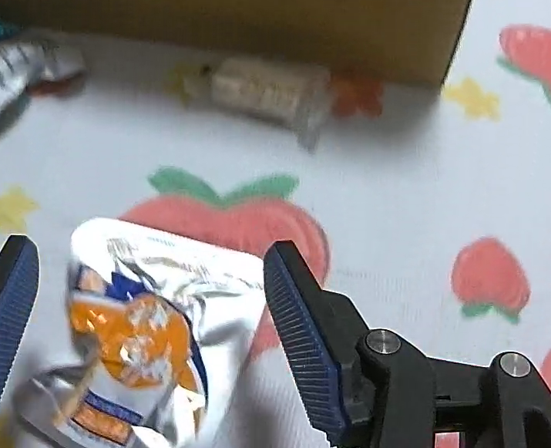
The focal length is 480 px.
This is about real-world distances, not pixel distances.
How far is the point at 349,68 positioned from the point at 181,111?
0.083 meters

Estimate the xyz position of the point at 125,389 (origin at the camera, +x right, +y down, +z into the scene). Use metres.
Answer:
(-0.041, 0.050, 0.130)

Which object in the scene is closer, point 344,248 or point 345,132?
point 344,248

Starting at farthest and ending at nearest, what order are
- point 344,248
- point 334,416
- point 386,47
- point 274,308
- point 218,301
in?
point 386,47 → point 344,248 → point 218,301 → point 274,308 → point 334,416

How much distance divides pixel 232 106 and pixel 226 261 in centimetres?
7.8

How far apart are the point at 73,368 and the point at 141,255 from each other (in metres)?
0.044

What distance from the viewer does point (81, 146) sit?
191 millimetres

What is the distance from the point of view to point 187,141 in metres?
0.195

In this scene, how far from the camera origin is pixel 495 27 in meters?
0.249

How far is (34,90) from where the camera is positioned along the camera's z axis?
20.7 centimetres

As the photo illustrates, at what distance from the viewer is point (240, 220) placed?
0.177 m

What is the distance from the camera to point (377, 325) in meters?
0.159

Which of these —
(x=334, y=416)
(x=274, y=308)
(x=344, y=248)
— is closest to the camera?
(x=334, y=416)

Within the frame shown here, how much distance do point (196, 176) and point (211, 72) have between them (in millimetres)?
51

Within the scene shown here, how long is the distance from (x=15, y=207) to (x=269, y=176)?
0.341ft

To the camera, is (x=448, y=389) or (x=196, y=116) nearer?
(x=448, y=389)

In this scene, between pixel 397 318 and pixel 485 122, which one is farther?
pixel 485 122

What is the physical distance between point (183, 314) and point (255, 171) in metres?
0.070

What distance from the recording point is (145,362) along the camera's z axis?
0.439ft

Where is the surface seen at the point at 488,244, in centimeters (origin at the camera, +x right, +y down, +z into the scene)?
(8.6, 1.2, 17.6)

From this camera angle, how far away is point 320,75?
20.1 centimetres

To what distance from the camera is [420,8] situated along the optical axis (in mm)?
179

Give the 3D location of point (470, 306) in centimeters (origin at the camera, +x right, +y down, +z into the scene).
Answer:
(7.3, 3.2, 16.3)
